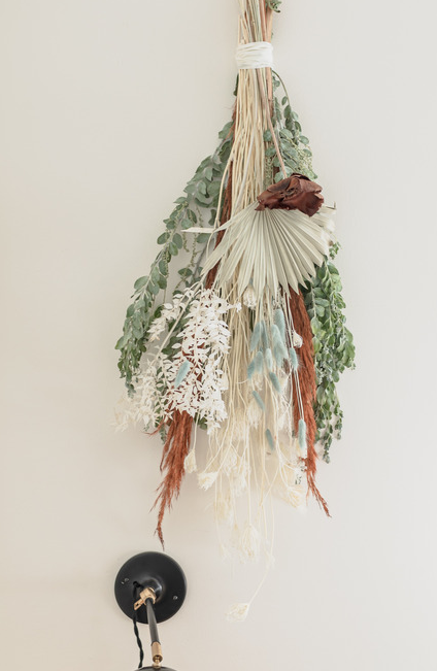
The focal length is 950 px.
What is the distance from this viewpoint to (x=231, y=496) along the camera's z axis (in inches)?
55.8

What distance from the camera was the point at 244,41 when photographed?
1515 millimetres

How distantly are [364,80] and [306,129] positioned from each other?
0.12 meters

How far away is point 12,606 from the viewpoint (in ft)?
5.02

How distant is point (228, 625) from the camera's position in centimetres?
153

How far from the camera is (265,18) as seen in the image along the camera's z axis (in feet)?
4.97

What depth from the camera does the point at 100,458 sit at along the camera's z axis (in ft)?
5.04

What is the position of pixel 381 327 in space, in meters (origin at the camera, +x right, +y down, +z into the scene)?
(0.26, -0.01, 1.54)

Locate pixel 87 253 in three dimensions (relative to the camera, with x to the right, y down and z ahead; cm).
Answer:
(-21, -13, 154)

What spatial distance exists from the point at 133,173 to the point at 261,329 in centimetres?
36

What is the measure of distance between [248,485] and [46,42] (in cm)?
78

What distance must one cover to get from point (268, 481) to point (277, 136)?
528mm

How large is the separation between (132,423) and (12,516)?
0.25 meters

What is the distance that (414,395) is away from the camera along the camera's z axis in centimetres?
154

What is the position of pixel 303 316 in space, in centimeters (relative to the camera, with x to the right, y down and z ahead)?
(13, -3, 142)

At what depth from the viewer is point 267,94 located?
4.88ft

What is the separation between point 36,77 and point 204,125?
0.28 metres

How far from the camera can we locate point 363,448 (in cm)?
153
